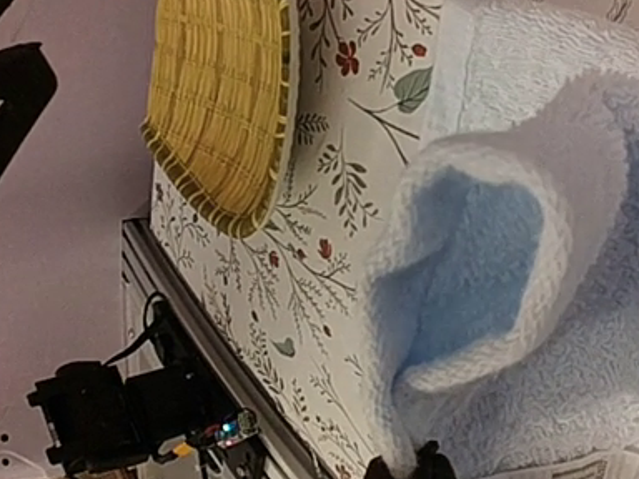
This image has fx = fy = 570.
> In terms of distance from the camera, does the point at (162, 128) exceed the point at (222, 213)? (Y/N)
Y
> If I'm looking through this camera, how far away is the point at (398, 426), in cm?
8.6 cm
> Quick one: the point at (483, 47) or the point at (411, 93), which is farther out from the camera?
the point at (411, 93)
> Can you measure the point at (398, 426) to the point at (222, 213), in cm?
26.5 cm
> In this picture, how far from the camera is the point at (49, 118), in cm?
49.6 cm
